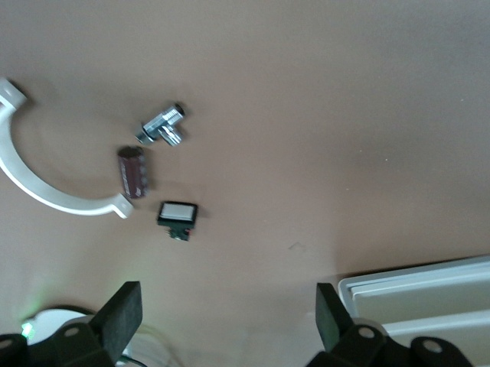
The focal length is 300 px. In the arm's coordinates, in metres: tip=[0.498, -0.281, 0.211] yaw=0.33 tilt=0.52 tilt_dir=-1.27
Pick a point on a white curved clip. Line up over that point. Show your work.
White curved clip: pixel (14, 167)
Where the gripper would land: (240, 133)
Offset right in the picture ≈ -0.280 m
Offset up in the picture ≈ -0.039 m
Picture right, in the arm's axes = (cos(yaw), sin(yaw)) = (cos(0.33), sin(0.33)) = (0.946, 0.324)
Picture up, in the arm's axes = (-sin(yaw), cos(yaw)) = (-0.324, 0.946)
Move = offset right × picture right + offset up × picture up = -0.280 × (0.946, 0.324) + (-0.039) × (-0.324, 0.946) = (-0.252, -0.128) m
Target = tip + move = (0.498, -0.281) + (-0.252, -0.128) = (0.246, -0.409) m
Length of the move = √((-0.252)² + (-0.128)²) = 0.283 m
Lined up before the move (within 0.02 m)? 0.283 ≥ 0.02, so no
